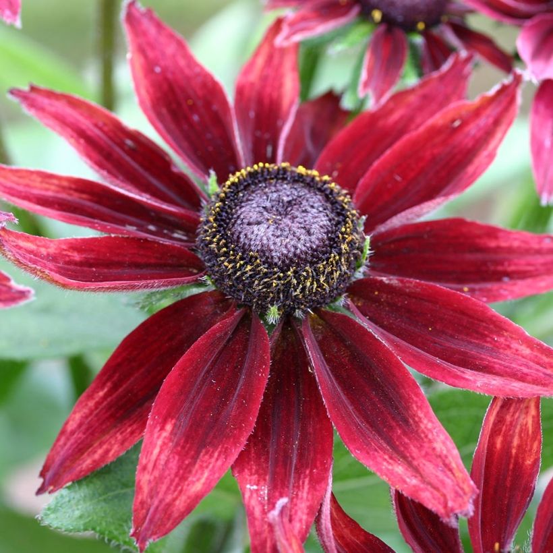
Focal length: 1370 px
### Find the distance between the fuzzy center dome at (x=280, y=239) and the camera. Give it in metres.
0.167 m

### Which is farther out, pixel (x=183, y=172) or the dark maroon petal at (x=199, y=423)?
pixel (x=183, y=172)

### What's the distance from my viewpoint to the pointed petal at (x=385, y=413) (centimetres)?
15.9 cm

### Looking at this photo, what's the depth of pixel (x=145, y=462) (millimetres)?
149 mm

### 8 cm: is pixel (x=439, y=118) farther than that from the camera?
yep

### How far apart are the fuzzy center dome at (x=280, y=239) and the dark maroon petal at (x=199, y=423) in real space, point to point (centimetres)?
2.6 cm

